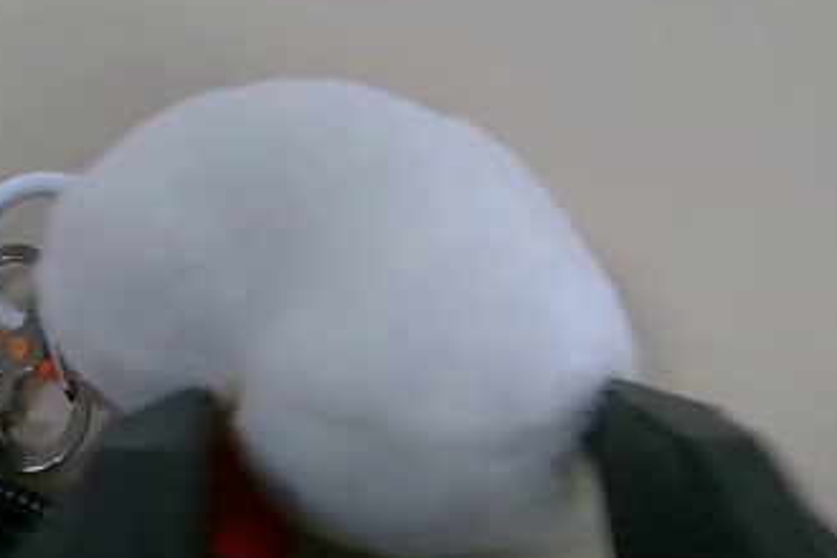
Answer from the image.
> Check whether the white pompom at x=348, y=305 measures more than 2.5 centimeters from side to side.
Yes.
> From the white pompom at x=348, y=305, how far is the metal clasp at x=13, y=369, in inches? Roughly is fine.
Around 2 inches.
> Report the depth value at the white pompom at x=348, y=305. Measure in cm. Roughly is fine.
The depth is 9 centimeters.
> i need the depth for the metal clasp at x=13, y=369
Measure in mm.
Roughly 125 millimeters.
